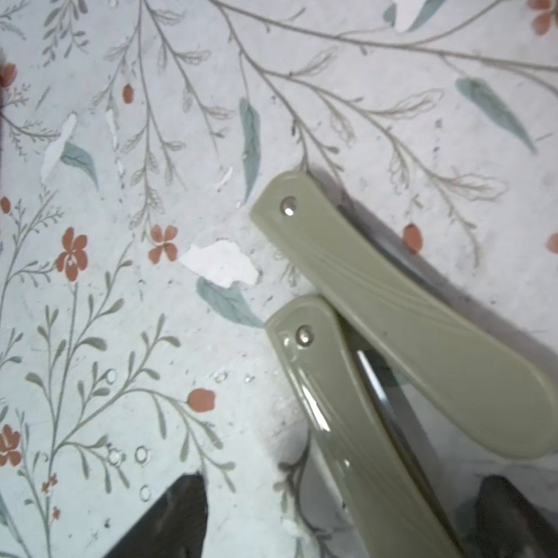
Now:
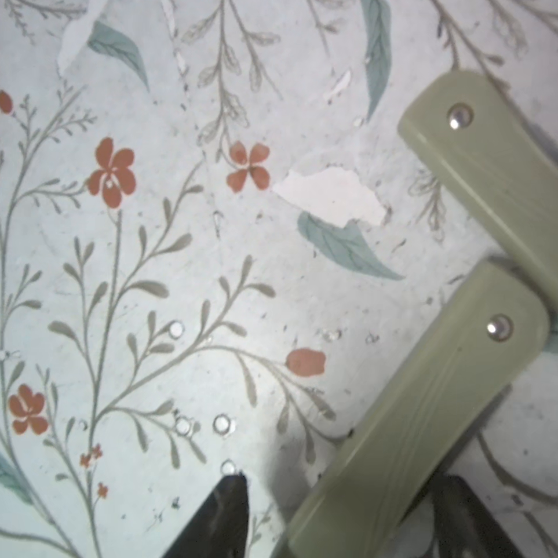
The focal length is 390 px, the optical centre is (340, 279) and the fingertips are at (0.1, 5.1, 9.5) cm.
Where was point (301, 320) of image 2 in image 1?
[198, 364]
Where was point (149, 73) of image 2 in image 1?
[99, 177]
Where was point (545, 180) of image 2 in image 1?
[352, 249]
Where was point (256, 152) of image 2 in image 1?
[168, 232]
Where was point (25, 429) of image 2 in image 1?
[6, 461]
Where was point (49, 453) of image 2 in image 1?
[21, 481]
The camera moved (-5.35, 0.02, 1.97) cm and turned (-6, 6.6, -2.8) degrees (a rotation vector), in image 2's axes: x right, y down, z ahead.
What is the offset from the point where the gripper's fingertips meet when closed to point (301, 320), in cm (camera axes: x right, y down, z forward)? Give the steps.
Same point in image 1: (198, 364)
Lens distortion: small
With the camera's turn undone = (198, 364) rotated by (6, -6.6, 2.8) degrees = (144, 317)
Disparity in x = 144 − 301 = -157 px
Pixels from centre = 144 − 340 = -196 px
Depth = (focal length × move right − pixels from centre × move ahead) ÷ disparity = (390 × (-5.35) − (-196) × 1.97) ÷ (-157) = (-2086.5 − (-386.12)) ÷ (-157) = -1700.38 ÷ (-157) = 10.8 cm
Right of the camera = (x − centre x) × depth ÷ focal length = (301 − 340) × 10.8 ÷ 390 = -1.1 cm
Down from the camera = (y − centre y) × depth ÷ focal length = (320 − 279) × 10.8 ÷ 390 = 1.1 cm
Offset = (right, down, depth) − fingertips = (-1.1, 1.1, 10.8) − (0.1, 5.1, 9.5) = (-1.2, -4.0, 1.3) cm
Between the fingers? no
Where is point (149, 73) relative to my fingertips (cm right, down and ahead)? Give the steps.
Same point in image 1: (99, 177)
Lens distortion: small
With the camera's turn undone = (99, 177) rotated by (6, -6.6, 2.8) degrees = (28, 106)
Disparity in x = 28 − 149 = -121 px
Pixels from centre = 28 − 340 = -312 px
Depth = (focal length × move right − pixels from centre × move ahead) ÷ disparity = (390 × (-5.35) − (-312) × 1.97) ÷ (-121) = (-2086.5 − (-614.64)) ÷ (-121) = -1471.86 ÷ (-121) = 12.2 cm
Right of the camera ≈ -6.0 cm
Down from the camera ≈ -6.0 cm
Offset = (right, down, depth) − fingertips = (-6.0, -6.0, 12.2) − (0.1, 5.1, 9.5) = (-6.1, -11.1, 2.7) cm
Between the fingers? no
